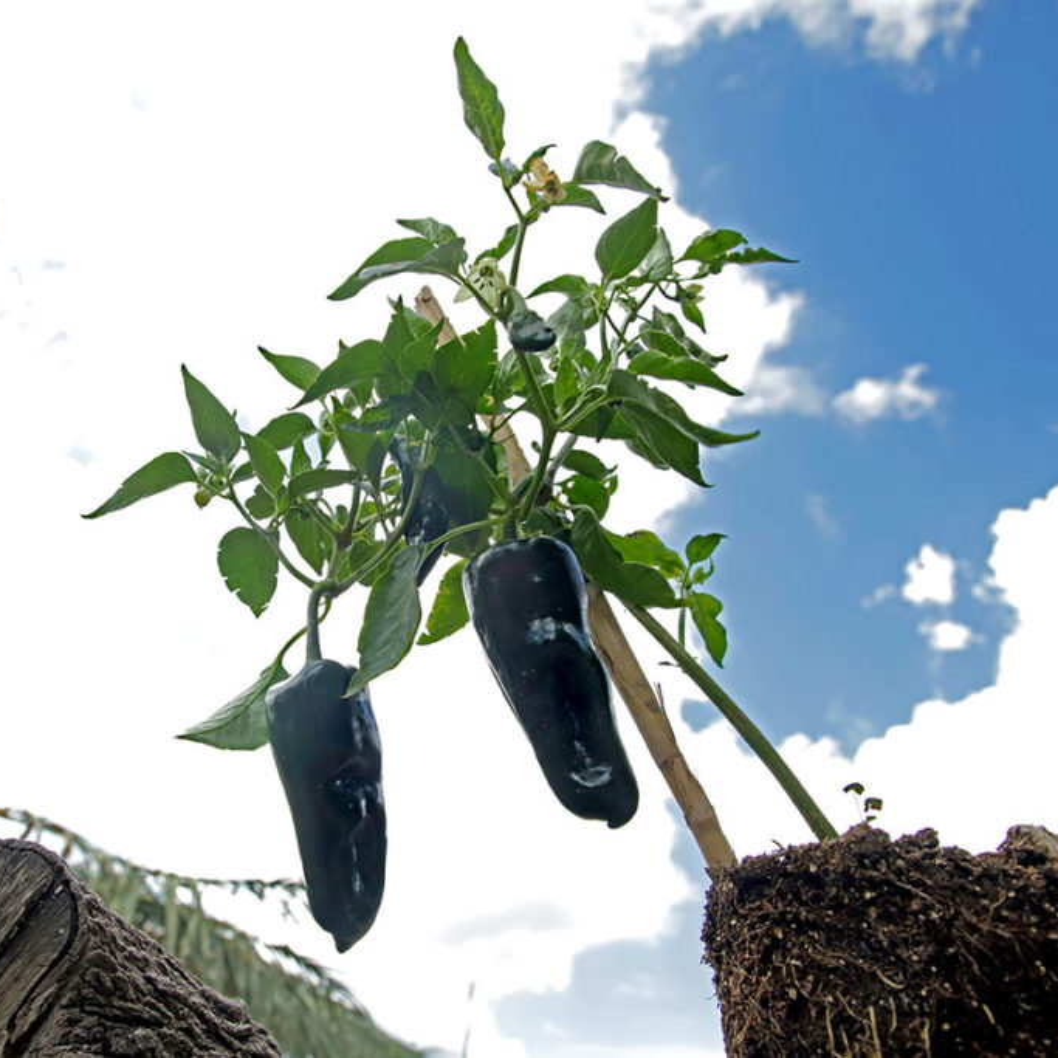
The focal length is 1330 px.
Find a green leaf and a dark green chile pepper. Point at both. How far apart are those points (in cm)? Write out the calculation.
Green leaf: pixel (668, 409), depth ≈ 48.1 cm
Dark green chile pepper: pixel (333, 793), depth ≈ 49.2 cm
Difference across the image ≈ 18.6 cm
Depth difference = 49.2 − 48.1 = 1.1 cm
Total distance = √(difference across the image² + depth difference²) = √(18.6² + 1.1²) = 18.6 cm
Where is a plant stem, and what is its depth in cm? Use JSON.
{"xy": [738, 724], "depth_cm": 56.5}
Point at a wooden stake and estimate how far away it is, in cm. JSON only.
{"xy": [620, 663], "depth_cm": 58.0}
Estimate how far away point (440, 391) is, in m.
0.47
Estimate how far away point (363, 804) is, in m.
0.50
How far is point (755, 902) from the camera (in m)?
0.49
